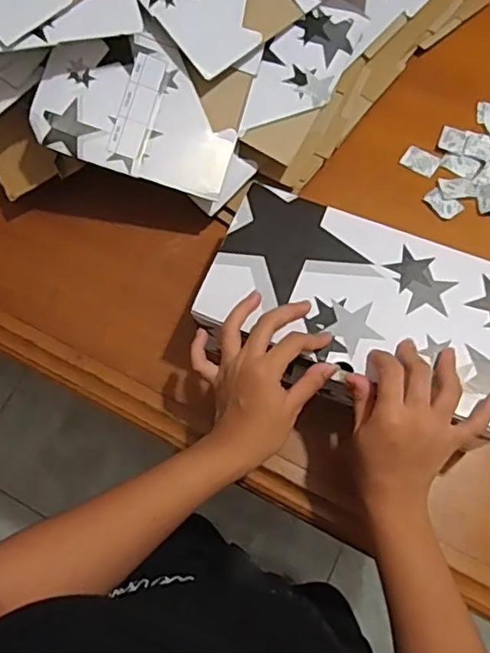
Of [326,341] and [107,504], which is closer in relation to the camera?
[107,504]

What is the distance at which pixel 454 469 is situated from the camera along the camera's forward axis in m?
0.58

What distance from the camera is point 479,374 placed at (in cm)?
50.1

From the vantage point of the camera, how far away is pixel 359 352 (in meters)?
0.51

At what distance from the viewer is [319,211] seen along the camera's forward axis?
1.809ft

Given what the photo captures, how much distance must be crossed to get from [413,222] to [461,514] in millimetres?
304

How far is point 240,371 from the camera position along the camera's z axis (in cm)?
47.8

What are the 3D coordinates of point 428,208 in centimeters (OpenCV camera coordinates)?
(20.4, -13.2, 66.3)

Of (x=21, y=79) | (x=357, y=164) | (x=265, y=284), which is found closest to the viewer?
(x=265, y=284)

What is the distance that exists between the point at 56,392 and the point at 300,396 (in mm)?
1018

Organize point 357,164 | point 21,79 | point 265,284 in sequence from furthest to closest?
point 357,164 > point 21,79 > point 265,284

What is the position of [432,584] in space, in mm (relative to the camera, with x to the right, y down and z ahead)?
(126, 174, 413)

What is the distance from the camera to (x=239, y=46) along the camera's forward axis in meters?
0.60

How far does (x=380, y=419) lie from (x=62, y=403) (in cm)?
107.3

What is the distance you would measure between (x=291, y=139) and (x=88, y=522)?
1.420 feet

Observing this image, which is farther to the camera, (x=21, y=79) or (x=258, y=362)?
(x=21, y=79)

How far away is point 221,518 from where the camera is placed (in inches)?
49.24

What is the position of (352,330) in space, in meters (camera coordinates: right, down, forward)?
(0.092, 0.003, 0.513)

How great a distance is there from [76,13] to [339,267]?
33.9 centimetres

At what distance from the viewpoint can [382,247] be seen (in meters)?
0.54

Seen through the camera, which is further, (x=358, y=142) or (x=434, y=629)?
(x=358, y=142)

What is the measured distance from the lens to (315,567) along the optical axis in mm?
1255

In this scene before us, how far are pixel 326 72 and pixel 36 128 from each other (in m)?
0.31
